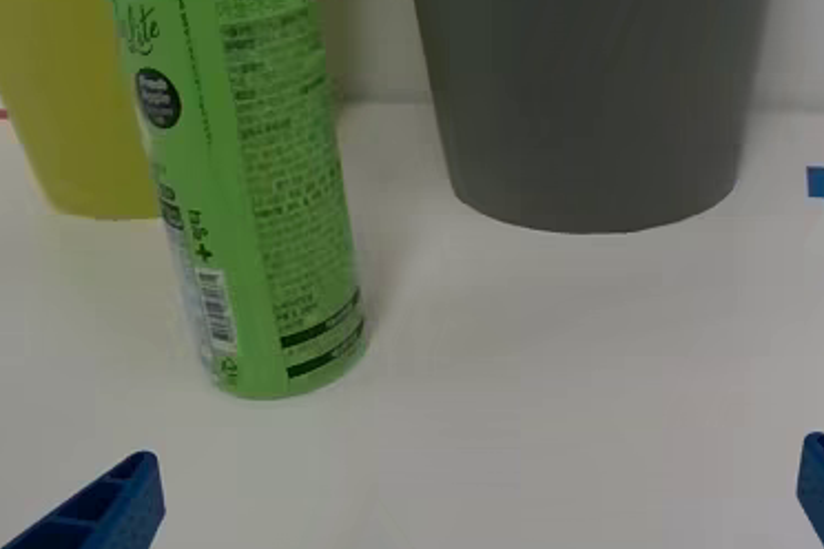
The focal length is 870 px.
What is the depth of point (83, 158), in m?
0.447
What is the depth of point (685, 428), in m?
0.289
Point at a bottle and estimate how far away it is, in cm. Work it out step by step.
Pixel: (213, 1)
Edges: (133, 95), (324, 57)
Size in the image = sqrt((324 - 133)**2 + (95 - 57)**2) = 195 px
Actual size ~ 6.1 cm
Distance = focal length * actual size / size in the image = 870 * 6.1 / 195 = 27.2 cm
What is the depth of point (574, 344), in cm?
33.7
